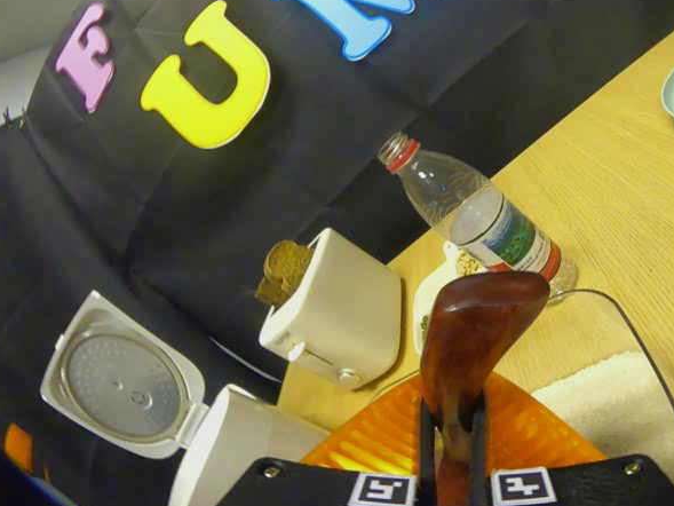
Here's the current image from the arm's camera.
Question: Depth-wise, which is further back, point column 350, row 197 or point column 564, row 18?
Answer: point column 350, row 197

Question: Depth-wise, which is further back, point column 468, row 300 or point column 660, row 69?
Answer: point column 660, row 69

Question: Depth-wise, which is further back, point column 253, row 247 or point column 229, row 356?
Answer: point column 229, row 356

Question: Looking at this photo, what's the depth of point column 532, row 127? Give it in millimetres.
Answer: 625 mm

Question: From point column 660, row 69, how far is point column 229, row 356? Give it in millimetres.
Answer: 1388 mm

